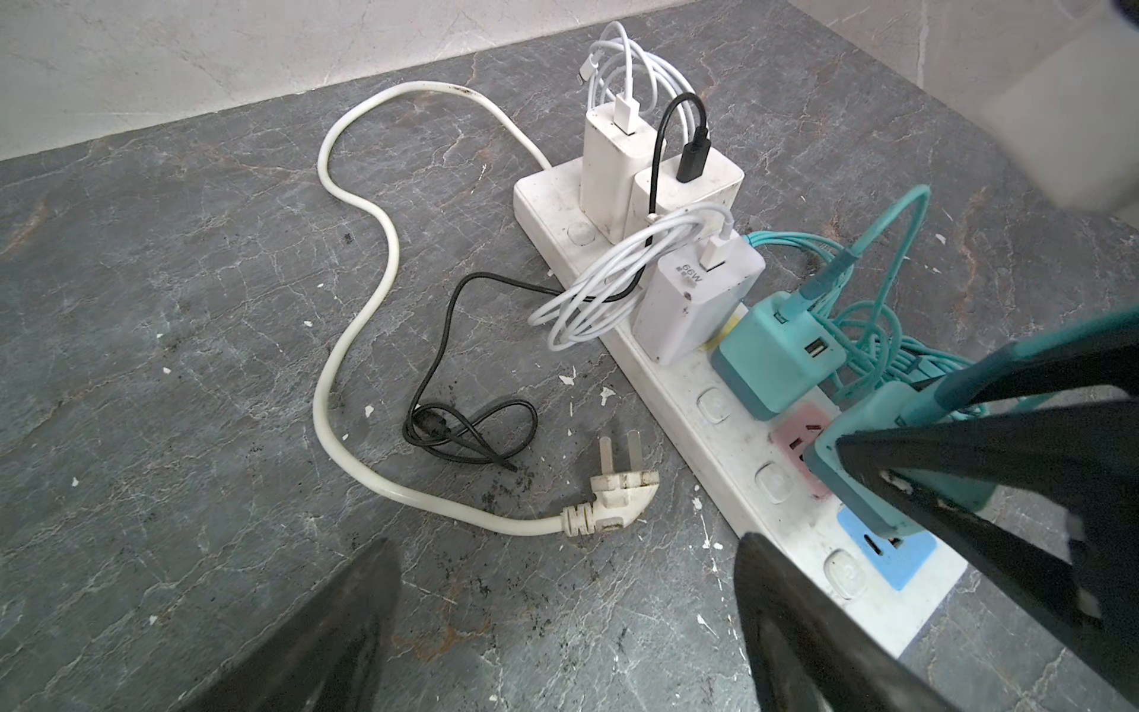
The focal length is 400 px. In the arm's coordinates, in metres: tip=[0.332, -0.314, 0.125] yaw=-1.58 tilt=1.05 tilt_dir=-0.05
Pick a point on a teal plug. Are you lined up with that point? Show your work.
Teal plug: pixel (777, 354)
Going straight down, the gripper lands at: (552, 591)
Gap right in the image: about 0.094 m
Gap up in the image: about 0.081 m
Image right, in the arm's axes = (cos(yaw), sin(yaw)) = (cos(-1.58), sin(-1.58)) = (-0.009, -1.000)
Image up, in the arm's axes = (-sin(yaw), cos(yaw)) = (1.000, -0.009)
Move = gap right * image right + gap up * image up = 0.094 * (-0.009, -1.000) + 0.081 * (1.000, -0.009) = (0.080, -0.095) m
Goal = tip + move = (0.332, -0.314) + (0.080, -0.095) = (0.412, -0.409) m
Distance to move = sqrt(0.080^2 + (-0.095)^2) = 0.124 m
Lined up (within 0.02 m)? 0.124 >= 0.02, so no
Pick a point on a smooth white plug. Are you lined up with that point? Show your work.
Smooth white plug: pixel (626, 490)
Going straight down, the gripper lands at: (552, 591)
Gap right in the image: about 0.033 m
Gap up in the image: about 0.037 m
Image right, in the arm's axes = (cos(yaw), sin(yaw)) = (cos(-1.58), sin(-1.58)) = (-0.009, -1.000)
Image up, in the arm's axes = (-sin(yaw), cos(yaw)) = (1.000, -0.009)
Move = gap right * image right + gap up * image up = 0.033 * (-0.009, -1.000) + 0.037 * (1.000, -0.009) = (0.037, -0.033) m
Goal = tip + move = (0.332, -0.314) + (0.037, -0.033) = (0.369, -0.347) m
Distance to move = sqrt(0.037^2 + (-0.033)^2) = 0.050 m
Lined up (within 0.02 m)? 0.050 >= 0.02, so no
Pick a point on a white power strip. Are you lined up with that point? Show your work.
White power strip: pixel (765, 502)
Going straight down, the gripper lands at: (552, 591)
Gap right in the image: about 0.097 m
Gap up in the image: about 0.032 m
Image right, in the arm's axes = (cos(yaw), sin(yaw)) = (cos(-1.58), sin(-1.58)) = (-0.009, -1.000)
Image up, in the arm's axes = (-sin(yaw), cos(yaw)) = (1.000, -0.009)
Move = gap right * image right + gap up * image up = 0.097 * (-0.009, -1.000) + 0.032 * (1.000, -0.009) = (0.031, -0.097) m
Goal = tip + move = (0.332, -0.314) + (0.031, -0.097) = (0.363, -0.411) m
Distance to move = sqrt(0.031^2 + (-0.097)^2) = 0.102 m
Lined up (within 0.02 m)? 0.102 >= 0.02, so no
